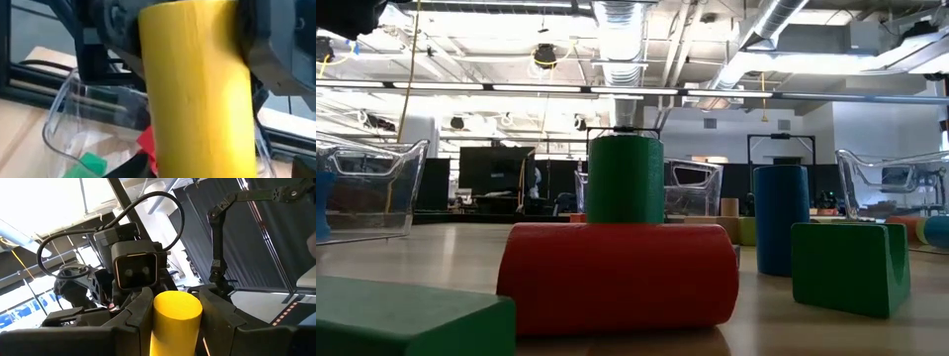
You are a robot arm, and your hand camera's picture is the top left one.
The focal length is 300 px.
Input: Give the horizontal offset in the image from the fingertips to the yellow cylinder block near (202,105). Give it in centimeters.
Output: 0.9 cm to the left.
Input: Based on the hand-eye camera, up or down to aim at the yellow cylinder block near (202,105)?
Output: Up.
